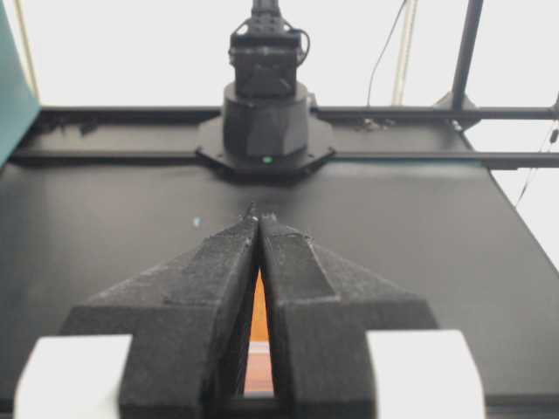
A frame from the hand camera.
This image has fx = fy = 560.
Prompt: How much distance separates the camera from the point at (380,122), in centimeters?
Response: 97.2

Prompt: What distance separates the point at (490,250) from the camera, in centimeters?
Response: 63.6

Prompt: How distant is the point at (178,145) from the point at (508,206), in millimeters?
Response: 494

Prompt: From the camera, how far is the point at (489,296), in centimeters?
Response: 56.5

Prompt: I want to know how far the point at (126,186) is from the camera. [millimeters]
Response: 756

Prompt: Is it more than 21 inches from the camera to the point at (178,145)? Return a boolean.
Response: True

